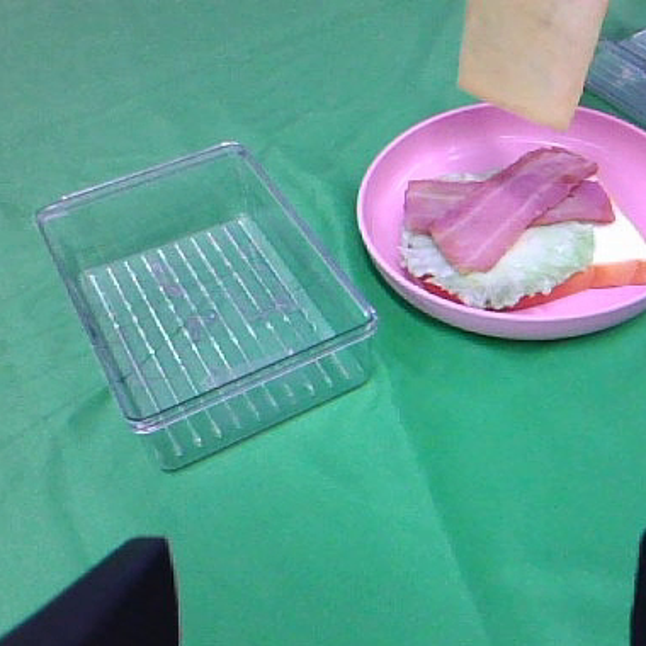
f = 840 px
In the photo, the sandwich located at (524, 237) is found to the right of the gripper.
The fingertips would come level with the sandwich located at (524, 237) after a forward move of 39.0 cm.
